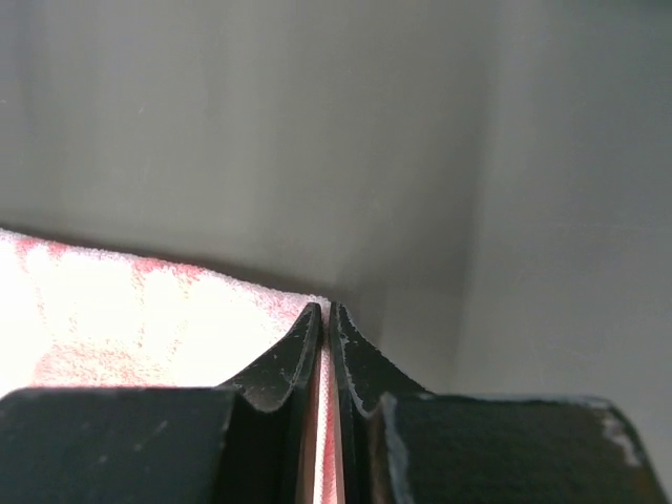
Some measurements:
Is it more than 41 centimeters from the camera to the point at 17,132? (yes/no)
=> No
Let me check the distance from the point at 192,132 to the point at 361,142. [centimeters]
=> 7.6
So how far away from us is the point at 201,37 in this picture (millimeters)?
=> 168
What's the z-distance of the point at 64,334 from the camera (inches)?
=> 8.3
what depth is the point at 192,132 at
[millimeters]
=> 177
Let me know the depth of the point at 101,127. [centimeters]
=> 19.4
